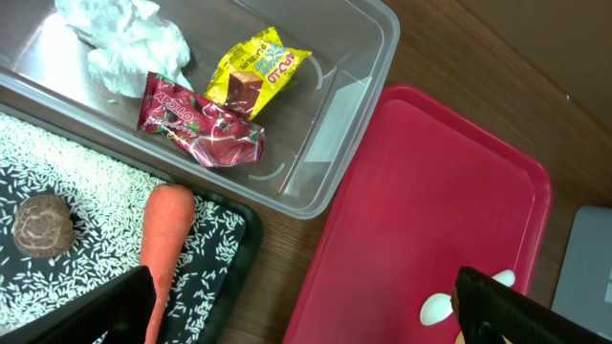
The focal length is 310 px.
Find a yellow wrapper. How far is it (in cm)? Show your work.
Pixel: (260, 63)
Edge pixels: (225, 105), (279, 39)
Size in pixels = sqrt((279 - 225)^2 + (105 - 39)^2) = 85 px
Real size: about 8.0 cm
Distance from the camera = focal length * real size / size in pixels = 310 * 8.0 / 85 = 29.2 cm
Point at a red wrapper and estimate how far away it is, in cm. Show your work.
Pixel: (217, 137)
Edge pixels: (142, 99), (258, 160)
Size in pixels = sqrt((258 - 142)^2 + (160 - 99)^2) = 131 px
Real size: about 10.6 cm
Distance from the camera = focal length * real size / size in pixels = 310 * 10.6 / 131 = 25.1 cm
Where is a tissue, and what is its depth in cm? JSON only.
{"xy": [137, 39], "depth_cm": 24.5}
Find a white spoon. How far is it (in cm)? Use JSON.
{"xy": [436, 310], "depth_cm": 35.7}
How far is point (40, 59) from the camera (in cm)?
25.4
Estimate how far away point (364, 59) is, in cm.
27.8
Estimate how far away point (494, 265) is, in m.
0.40
